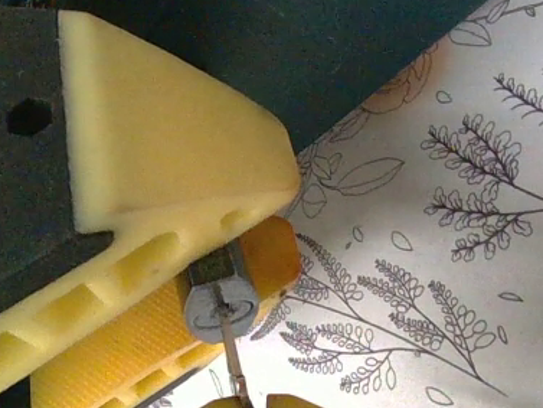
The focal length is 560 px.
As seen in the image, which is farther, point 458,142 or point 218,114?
point 458,142

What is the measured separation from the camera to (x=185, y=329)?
106mm

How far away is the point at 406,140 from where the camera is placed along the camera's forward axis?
14.5 cm

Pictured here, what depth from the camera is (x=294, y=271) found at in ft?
0.372

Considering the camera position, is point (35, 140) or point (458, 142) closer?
point (35, 140)

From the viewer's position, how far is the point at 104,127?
69 mm

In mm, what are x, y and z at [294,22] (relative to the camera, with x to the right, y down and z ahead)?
(4, -35, 109)

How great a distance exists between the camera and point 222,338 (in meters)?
0.102

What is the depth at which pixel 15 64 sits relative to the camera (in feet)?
0.242

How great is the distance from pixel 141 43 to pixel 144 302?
48 millimetres

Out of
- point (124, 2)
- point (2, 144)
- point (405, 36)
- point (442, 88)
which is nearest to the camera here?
point (2, 144)

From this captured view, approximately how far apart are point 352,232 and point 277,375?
46mm

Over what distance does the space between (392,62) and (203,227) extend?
68 mm

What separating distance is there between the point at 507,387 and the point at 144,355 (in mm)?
74

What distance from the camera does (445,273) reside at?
0.131m

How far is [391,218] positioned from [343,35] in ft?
0.164

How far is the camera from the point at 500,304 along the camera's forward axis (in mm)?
121

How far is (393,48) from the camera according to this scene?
0.398 feet

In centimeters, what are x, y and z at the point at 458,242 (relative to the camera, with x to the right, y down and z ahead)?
(4.3, 0.9, 13.0)

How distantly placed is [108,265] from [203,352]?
0.171ft

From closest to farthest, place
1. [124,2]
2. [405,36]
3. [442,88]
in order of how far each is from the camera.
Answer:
[124,2], [405,36], [442,88]

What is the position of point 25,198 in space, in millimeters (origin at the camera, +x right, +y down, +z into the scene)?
(-29, -1, 64)

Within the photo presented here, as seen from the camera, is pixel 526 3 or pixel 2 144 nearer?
pixel 2 144
